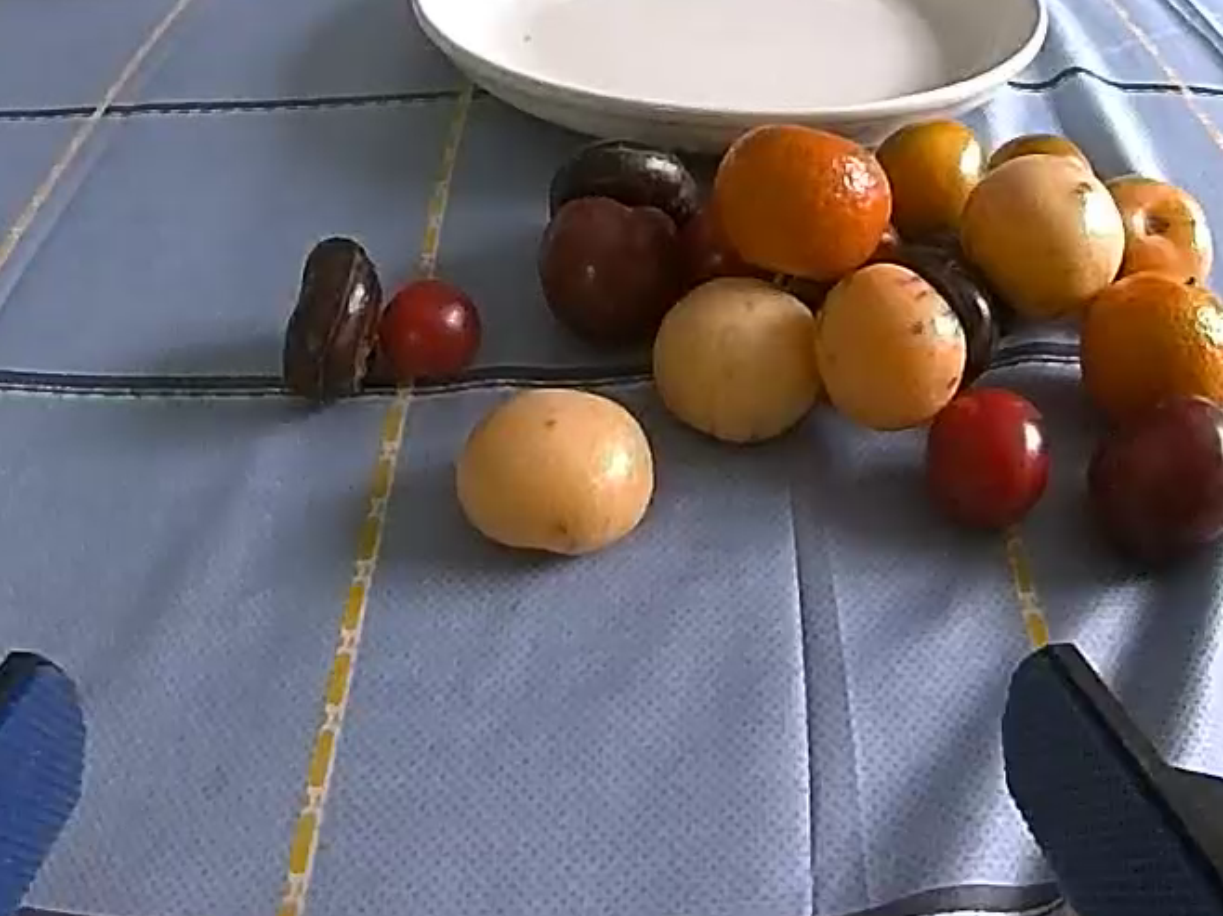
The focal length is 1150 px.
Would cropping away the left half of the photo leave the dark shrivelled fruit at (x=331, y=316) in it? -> no
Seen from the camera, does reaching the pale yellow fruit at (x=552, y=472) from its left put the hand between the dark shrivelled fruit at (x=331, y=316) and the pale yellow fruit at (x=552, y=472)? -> yes
